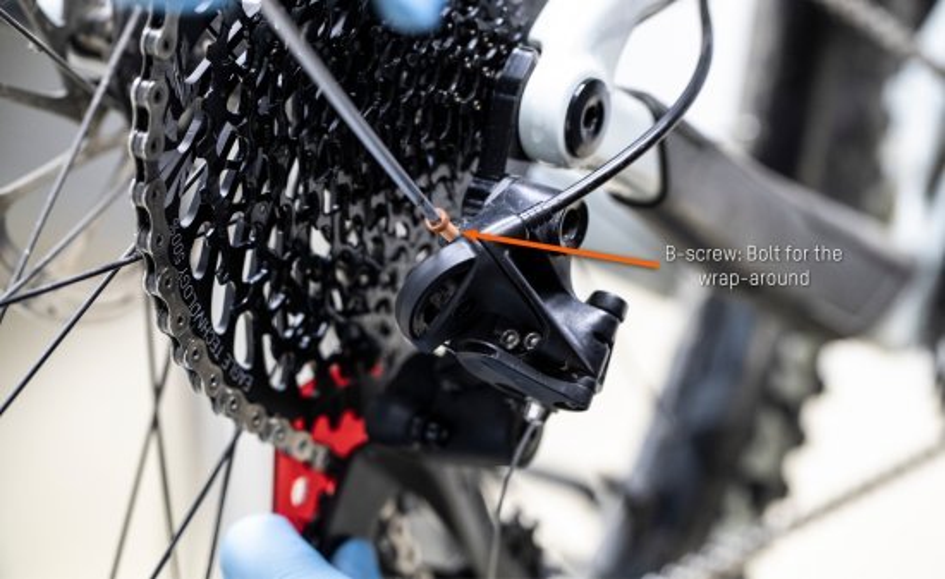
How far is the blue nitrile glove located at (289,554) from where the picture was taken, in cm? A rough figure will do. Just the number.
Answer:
47
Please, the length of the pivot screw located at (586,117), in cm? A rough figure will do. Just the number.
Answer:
2
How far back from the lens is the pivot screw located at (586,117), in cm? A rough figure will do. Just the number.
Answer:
47
